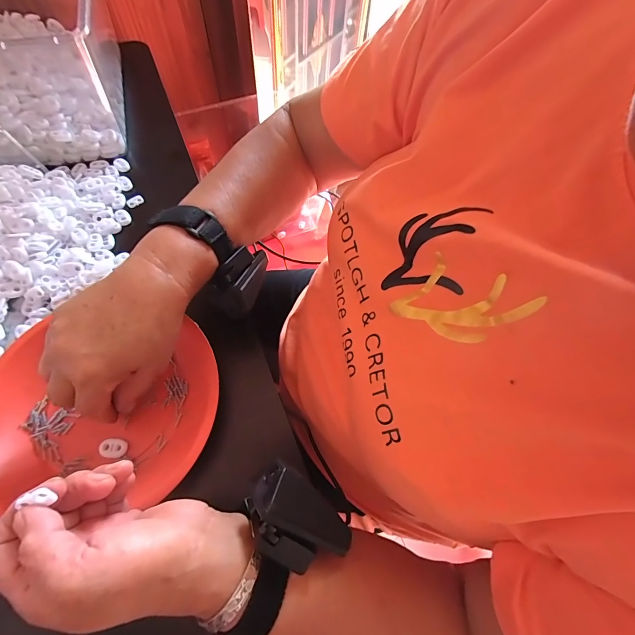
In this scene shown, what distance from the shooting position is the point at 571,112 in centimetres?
15.6

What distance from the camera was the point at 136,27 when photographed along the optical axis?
2.123 ft

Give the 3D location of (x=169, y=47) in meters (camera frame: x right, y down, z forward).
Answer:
(-0.311, -0.566, 0.711)

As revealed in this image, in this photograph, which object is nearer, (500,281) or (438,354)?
(500,281)

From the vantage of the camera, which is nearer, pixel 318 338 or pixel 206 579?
pixel 206 579

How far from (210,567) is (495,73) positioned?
29.5cm

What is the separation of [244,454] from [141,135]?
44.2 cm

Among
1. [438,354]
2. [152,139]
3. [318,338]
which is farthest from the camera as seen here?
[152,139]

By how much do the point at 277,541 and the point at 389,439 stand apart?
0.278 feet

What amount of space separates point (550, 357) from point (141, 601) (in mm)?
224

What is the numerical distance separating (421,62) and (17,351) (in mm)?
388

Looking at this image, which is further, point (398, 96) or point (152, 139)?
point (152, 139)

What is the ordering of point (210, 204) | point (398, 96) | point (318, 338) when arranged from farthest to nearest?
point (318, 338), point (210, 204), point (398, 96)

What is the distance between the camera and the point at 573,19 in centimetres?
15.2

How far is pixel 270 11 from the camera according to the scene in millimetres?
668

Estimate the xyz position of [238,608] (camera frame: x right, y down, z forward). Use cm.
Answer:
(-4.2, 15.4, 18.2)

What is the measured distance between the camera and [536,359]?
15.9 cm

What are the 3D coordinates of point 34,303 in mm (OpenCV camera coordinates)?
(-281, -14, 333)

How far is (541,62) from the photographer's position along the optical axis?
0.163m

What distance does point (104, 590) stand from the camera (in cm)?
15.7

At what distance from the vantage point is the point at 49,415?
0.298 m

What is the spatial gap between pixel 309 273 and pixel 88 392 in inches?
18.61

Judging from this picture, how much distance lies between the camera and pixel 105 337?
23.0 cm
